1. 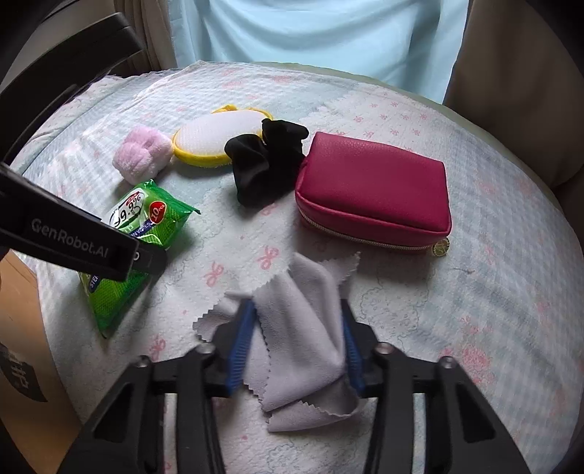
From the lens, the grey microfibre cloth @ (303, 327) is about 3.7 inches away.
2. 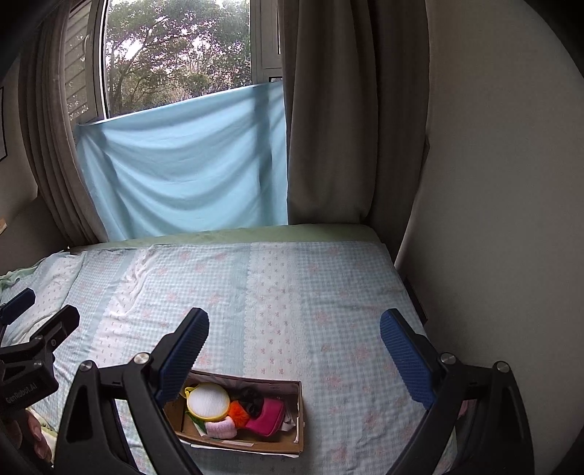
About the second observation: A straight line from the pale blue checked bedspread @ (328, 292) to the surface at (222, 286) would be 13.9 inches long.
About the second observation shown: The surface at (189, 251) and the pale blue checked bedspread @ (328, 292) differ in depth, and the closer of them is the pale blue checked bedspread @ (328, 292).
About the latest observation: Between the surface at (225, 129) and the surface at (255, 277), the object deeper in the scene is the surface at (225, 129).
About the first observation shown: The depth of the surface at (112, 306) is 4.1 inches.
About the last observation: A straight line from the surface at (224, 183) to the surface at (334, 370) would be 37.2 inches long.
